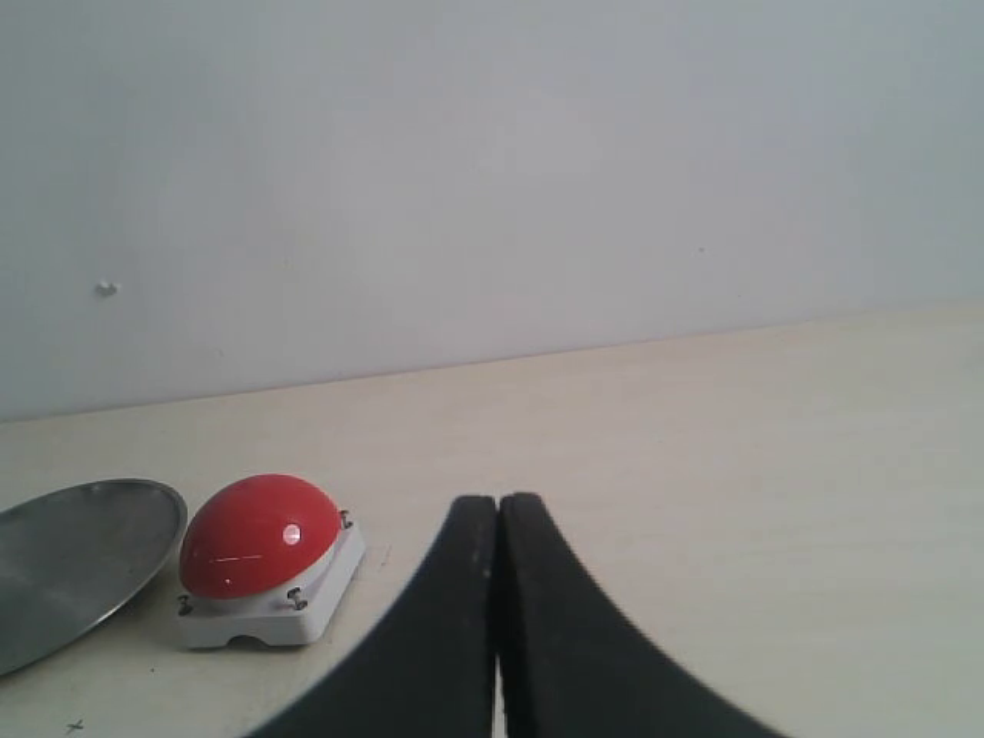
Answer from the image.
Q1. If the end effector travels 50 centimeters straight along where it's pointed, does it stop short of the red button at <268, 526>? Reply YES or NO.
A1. NO

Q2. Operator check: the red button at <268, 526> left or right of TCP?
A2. Left

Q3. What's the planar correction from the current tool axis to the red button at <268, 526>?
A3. Left: 11.9 centimeters, down: 16.6 centimeters

